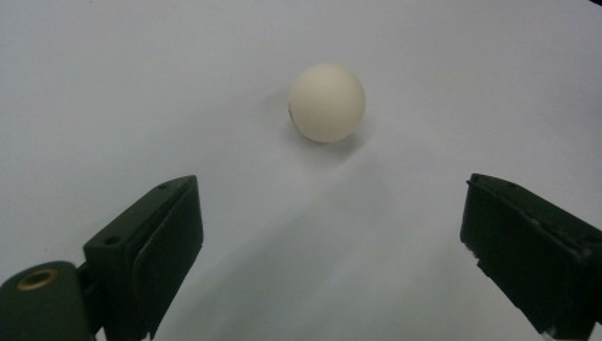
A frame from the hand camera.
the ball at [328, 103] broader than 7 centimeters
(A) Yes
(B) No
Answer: B
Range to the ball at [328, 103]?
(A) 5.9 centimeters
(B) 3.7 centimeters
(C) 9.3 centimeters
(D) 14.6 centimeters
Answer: D
